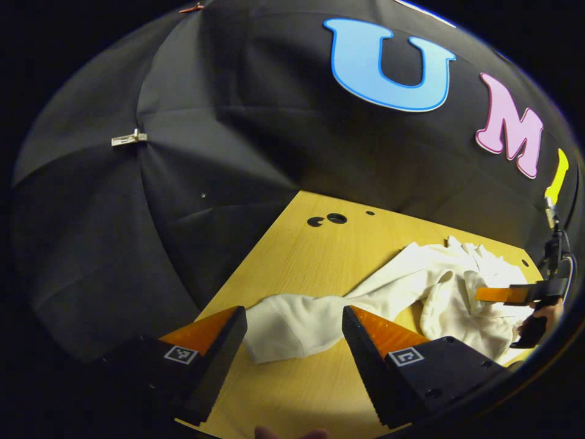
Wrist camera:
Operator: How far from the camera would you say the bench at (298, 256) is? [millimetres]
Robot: 366
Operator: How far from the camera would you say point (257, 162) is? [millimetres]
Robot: 547
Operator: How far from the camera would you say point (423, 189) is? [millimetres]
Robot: 463
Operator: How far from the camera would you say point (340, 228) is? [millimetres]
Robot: 468
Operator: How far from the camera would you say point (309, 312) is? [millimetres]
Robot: 239
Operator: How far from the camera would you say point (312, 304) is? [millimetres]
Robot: 248
